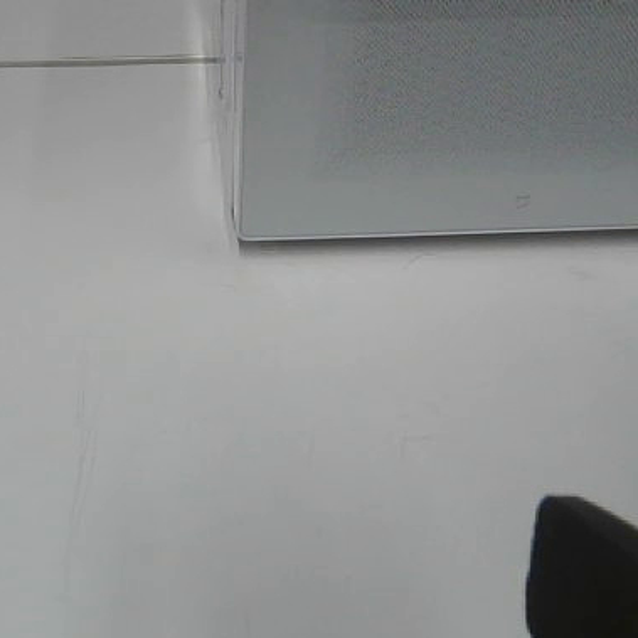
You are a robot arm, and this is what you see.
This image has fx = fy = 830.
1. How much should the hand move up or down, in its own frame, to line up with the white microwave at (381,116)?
0.039 metres up
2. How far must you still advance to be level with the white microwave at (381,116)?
0.366 metres
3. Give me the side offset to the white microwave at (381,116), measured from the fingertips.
0.101 metres to the right
